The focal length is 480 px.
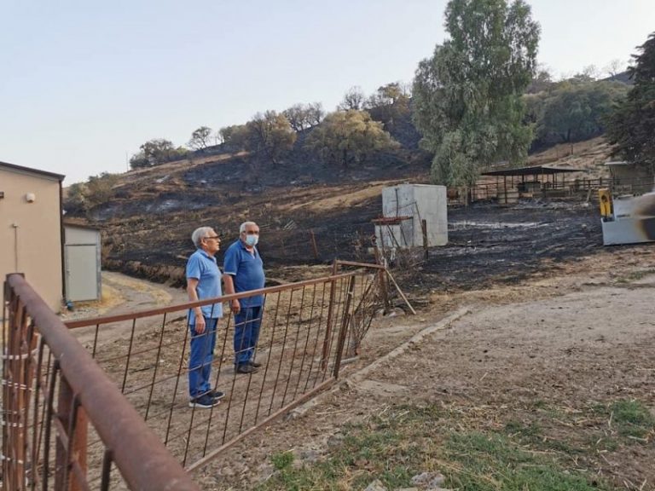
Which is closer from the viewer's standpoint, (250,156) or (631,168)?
(631,168)

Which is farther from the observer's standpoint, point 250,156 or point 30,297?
point 250,156

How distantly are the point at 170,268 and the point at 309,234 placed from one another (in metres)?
7.27

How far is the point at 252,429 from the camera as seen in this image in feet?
10.9

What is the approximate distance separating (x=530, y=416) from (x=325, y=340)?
187cm

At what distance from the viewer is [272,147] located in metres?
62.6

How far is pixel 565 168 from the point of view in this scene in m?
33.4

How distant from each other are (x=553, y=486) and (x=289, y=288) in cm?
212

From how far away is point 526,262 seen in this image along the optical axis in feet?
42.7

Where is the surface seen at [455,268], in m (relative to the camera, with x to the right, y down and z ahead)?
(3.48, 0.61, 13.12)

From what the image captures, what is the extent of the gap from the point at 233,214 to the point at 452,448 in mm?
38177

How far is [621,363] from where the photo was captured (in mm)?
4383

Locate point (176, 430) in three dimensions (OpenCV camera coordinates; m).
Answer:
(-1.12, 1.39, 3.62)

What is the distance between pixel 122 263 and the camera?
78.1ft

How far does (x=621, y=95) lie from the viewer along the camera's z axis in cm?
4672

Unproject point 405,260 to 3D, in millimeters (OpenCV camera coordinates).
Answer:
(2253, 431, 13984)

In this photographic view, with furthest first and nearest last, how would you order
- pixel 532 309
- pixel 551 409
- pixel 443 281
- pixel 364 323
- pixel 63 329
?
pixel 443 281, pixel 532 309, pixel 364 323, pixel 551 409, pixel 63 329

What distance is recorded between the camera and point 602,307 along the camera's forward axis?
6988 mm

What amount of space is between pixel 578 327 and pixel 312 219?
2545 cm

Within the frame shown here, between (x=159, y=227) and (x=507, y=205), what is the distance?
26.8 metres

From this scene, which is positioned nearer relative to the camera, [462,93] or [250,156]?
[462,93]

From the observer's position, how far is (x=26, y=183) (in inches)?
488

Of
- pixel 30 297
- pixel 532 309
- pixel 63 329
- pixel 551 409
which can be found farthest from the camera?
pixel 532 309
